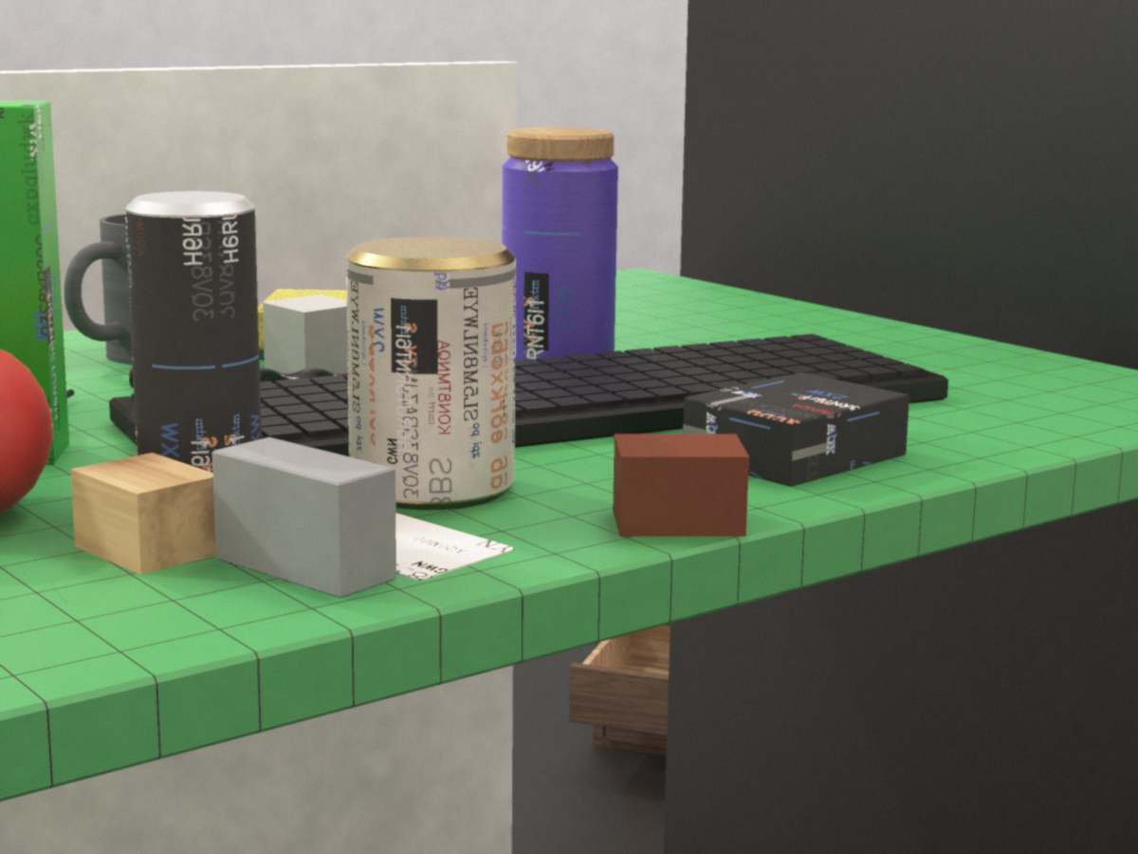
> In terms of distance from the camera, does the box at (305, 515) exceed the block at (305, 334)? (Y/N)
N
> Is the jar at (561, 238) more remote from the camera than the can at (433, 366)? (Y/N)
Y
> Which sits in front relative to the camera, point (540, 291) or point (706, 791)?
point (540, 291)
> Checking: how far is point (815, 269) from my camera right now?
1365mm
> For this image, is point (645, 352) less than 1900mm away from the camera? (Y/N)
Y
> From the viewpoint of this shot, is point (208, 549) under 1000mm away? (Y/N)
Y
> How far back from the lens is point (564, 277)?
1035mm
